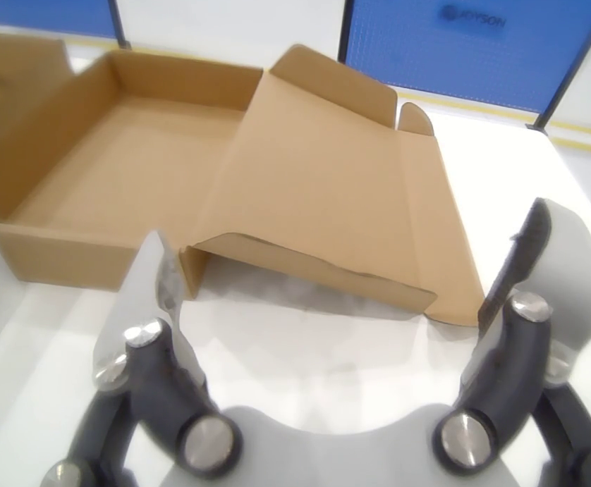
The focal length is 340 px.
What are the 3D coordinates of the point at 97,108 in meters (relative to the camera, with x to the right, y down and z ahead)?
(-0.256, -0.173, 0.454)

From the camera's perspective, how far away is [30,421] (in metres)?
0.247

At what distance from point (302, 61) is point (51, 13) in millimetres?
2817

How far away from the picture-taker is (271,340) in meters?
0.286

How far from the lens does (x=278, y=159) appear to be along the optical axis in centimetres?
34.5

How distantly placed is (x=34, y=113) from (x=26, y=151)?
41 mm

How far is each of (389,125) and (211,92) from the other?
26.2 cm

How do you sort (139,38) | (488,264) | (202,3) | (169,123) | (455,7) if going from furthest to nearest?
(139,38) > (202,3) > (455,7) > (169,123) > (488,264)

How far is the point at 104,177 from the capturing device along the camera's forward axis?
1.307ft

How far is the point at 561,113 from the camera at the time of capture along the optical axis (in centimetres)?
211.8

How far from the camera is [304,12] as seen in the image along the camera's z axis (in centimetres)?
198.3

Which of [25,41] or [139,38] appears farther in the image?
[139,38]

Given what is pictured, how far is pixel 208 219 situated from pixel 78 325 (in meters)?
0.131

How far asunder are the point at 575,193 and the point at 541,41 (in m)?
2.139

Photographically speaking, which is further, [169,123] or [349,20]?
[349,20]

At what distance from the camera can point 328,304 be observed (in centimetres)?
30.7

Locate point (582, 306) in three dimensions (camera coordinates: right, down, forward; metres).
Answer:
(0.063, 0.015, 0.066)

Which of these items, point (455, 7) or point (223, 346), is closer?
point (223, 346)

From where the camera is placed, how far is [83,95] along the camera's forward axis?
429 mm

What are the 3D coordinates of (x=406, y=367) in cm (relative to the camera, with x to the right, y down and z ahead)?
(8.8, 10.2, 27.2)

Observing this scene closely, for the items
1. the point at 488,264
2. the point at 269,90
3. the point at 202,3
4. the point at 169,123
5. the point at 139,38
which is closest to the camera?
the point at 488,264

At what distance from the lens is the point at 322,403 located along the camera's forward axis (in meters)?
0.256

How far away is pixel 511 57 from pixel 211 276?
248.2cm
